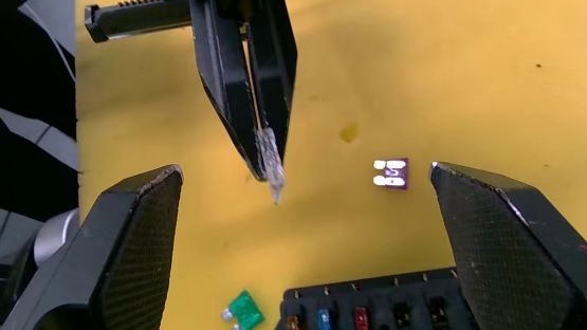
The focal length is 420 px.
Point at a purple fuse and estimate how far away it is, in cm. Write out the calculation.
Position in the image: (390, 172)
Endpoints: (377, 173), (407, 173)
Span in pixels = 407 − 377 = 30 px
Physical span ≈ 1.6 cm
Depth = focal length × physical span ÷ span in pixels = 420 × 1.6 ÷ 30 = 22.4 cm
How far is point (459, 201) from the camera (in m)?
0.091
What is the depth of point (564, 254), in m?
0.063
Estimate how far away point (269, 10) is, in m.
0.141
